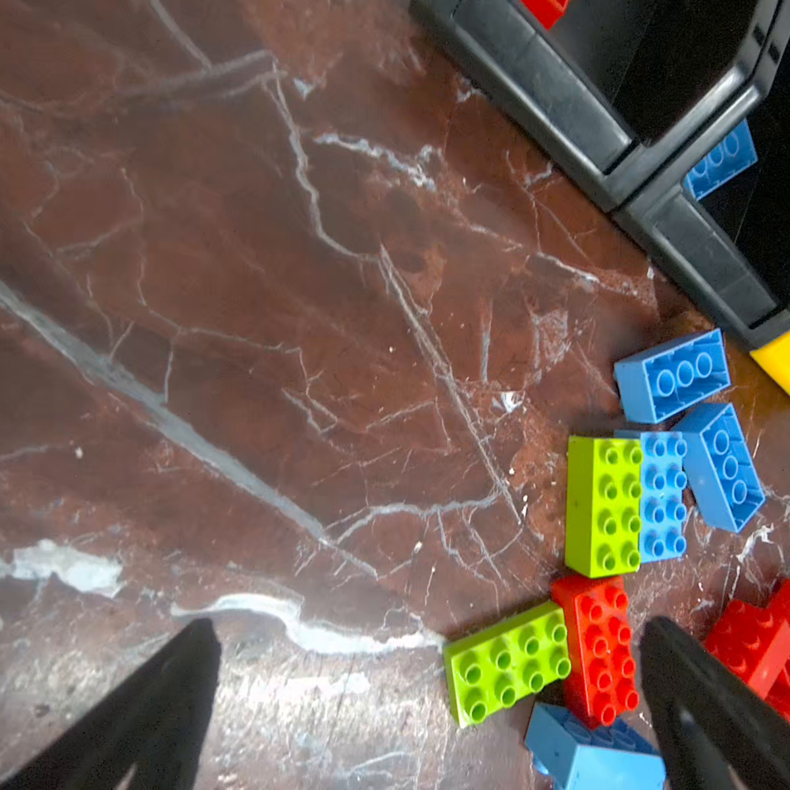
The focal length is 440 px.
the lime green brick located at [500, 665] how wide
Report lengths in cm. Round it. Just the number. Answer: 3
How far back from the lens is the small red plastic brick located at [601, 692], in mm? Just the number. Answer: 220
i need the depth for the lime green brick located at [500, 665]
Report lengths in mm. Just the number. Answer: 203
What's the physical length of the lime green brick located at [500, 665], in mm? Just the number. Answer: 62
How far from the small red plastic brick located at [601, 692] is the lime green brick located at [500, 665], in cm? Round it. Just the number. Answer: 6
